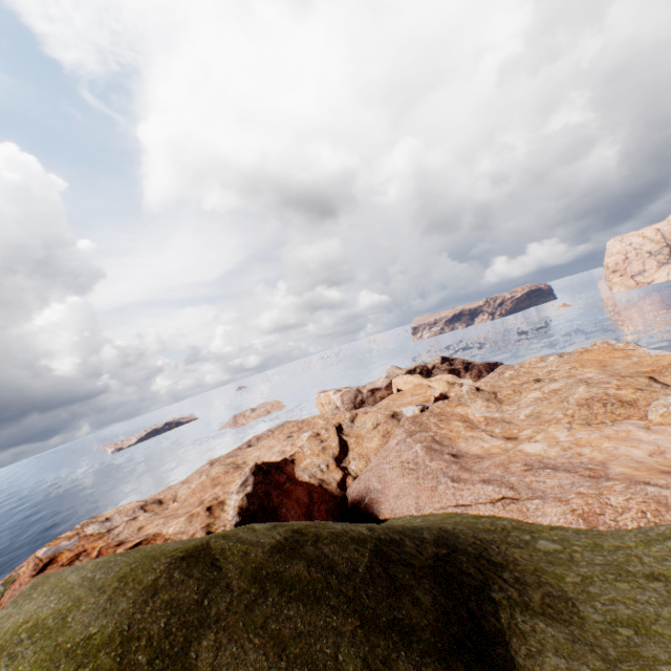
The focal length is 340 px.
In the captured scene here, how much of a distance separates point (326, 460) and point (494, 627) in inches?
1424

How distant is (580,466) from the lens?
77.5 ft

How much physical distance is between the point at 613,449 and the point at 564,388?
17307 mm

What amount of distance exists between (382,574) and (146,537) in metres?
16.6

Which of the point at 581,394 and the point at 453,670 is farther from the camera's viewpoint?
the point at 581,394

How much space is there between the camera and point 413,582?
10859 millimetres

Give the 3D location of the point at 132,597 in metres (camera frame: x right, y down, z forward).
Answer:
(-4.97, 6.41, 8.23)

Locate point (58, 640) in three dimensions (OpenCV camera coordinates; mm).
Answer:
(-6164, 6770, 7457)

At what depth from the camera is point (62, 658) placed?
705 centimetres

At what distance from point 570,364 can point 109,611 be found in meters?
54.0

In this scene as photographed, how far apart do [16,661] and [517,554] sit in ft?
58.1

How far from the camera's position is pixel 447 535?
1631cm

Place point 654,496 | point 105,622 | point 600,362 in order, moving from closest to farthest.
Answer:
point 105,622
point 654,496
point 600,362

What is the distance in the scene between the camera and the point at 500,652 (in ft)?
30.2

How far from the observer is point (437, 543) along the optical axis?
1448 cm

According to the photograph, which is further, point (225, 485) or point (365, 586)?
point (225, 485)

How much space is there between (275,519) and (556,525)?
17514mm

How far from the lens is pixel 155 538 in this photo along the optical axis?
1992cm

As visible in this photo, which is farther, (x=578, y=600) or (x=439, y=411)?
(x=439, y=411)

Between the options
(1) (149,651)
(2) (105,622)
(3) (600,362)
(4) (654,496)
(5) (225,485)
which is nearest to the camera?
(1) (149,651)

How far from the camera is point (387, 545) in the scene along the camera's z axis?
1271cm

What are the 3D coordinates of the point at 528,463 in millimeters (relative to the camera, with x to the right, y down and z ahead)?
(15108, 10031, 26203)

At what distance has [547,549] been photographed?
16.6m
